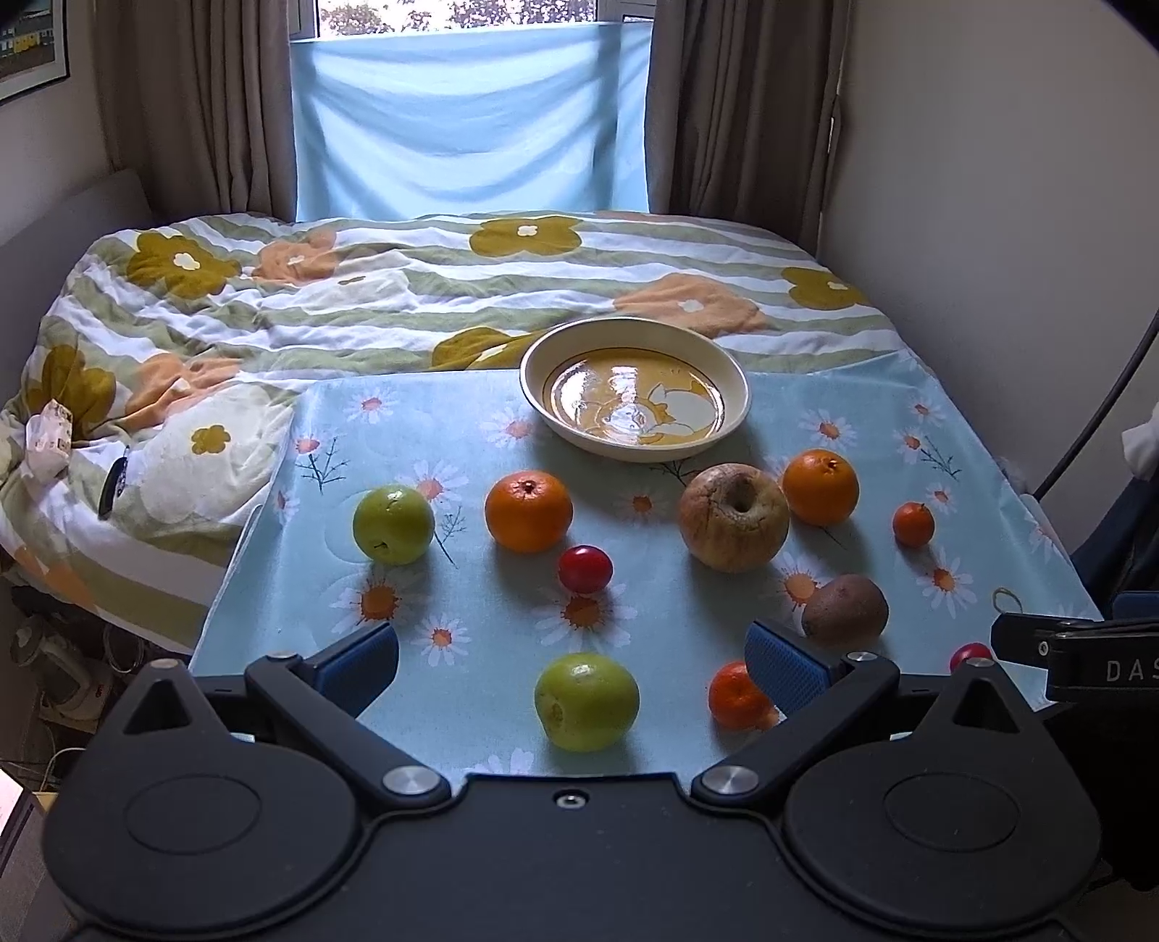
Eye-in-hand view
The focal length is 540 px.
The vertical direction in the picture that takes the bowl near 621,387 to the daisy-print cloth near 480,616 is down.
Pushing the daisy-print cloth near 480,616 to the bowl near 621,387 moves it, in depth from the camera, farther
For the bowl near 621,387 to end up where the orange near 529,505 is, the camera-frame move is 72 mm left, 106 mm down and 141 mm back.
